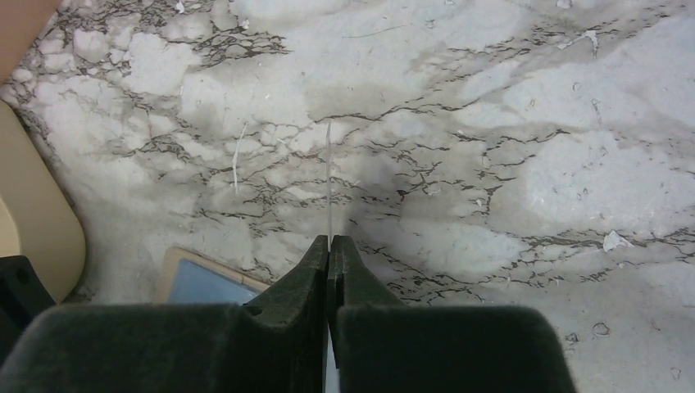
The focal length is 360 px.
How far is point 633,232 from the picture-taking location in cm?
14.7

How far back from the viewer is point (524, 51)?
0.540 ft

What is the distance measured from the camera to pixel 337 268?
0.343 ft

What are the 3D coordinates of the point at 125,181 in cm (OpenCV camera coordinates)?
(-15.2, -1.2, 23.9)

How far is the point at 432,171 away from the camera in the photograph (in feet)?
0.573

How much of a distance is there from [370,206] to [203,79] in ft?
0.445

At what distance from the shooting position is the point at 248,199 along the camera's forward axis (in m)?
0.207

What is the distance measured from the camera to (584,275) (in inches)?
5.95

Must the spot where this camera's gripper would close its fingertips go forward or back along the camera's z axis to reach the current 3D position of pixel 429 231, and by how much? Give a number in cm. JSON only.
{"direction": "forward", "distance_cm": 2.4}

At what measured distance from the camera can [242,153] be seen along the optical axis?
21.0cm

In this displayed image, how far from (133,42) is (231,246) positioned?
0.535 ft

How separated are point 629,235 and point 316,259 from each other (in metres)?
0.132

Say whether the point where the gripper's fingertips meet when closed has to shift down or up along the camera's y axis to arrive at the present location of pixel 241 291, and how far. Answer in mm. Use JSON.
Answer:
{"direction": "down", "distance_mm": 34}

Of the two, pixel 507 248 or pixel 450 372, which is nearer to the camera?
pixel 450 372

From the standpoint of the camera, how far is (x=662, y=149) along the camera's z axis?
0.145 metres

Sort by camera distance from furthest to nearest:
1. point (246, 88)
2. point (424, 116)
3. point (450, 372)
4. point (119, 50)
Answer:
point (119, 50) → point (246, 88) → point (424, 116) → point (450, 372)

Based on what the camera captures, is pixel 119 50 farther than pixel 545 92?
Yes

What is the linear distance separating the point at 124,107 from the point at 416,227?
0.703 ft

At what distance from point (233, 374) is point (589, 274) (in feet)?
0.541

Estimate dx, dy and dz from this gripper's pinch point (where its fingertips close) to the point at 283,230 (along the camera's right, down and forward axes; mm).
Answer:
(-30, -1, 49)

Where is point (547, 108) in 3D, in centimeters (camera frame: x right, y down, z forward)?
(8.9, -4.1, 16.0)

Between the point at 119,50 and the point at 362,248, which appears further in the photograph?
the point at 119,50

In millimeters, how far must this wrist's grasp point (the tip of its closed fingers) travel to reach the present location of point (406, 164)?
58

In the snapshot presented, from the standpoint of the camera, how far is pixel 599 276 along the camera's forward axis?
5.89 inches

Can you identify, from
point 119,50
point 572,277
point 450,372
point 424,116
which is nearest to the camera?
point 450,372

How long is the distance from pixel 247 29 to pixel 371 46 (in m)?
0.081

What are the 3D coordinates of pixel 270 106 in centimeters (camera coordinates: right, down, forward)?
(-4.7, -5.4, 20.6)
